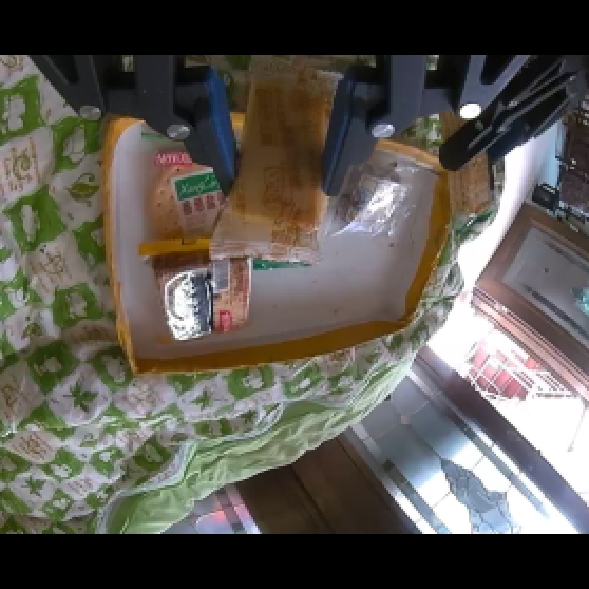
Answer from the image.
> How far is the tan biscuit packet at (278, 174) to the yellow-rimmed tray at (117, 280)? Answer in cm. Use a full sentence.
The 3D distance between the tan biscuit packet at (278, 174) and the yellow-rimmed tray at (117, 280) comes to 12.7 centimeters.
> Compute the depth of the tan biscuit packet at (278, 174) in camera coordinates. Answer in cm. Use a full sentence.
The tan biscuit packet at (278, 174) appears at a camera distance of 10.2 centimeters.
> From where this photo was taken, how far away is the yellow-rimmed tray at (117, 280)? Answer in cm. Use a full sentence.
Measured from the camera, the yellow-rimmed tray at (117, 280) is 16.2 centimeters away.
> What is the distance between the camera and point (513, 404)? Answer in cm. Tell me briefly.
Measured from the camera, point (513, 404) is 315.5 centimeters away.
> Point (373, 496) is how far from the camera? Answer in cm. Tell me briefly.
From the lens, point (373, 496) is about 78.2 centimeters away.
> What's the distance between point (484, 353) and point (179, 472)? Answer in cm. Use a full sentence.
Measured point to point, point (484, 353) and point (179, 472) are 382.9 centimeters apart.
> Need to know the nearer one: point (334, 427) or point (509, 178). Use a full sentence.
Of point (334, 427) and point (509, 178), the one in front from the camera's view is point (334, 427).
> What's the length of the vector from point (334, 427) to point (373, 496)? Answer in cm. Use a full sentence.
The direct distance between point (334, 427) and point (373, 496) works out to 55.8 centimeters.
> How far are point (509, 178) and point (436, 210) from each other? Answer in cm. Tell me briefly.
The 3D distance between point (509, 178) and point (436, 210) comes to 168.2 centimeters.
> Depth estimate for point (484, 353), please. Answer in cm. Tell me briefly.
The scene depth at point (484, 353) is 313.2 centimeters.
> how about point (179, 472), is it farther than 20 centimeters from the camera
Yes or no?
yes
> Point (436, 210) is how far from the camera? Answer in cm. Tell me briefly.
The camera is separated from point (436, 210) by 27.3 centimeters.
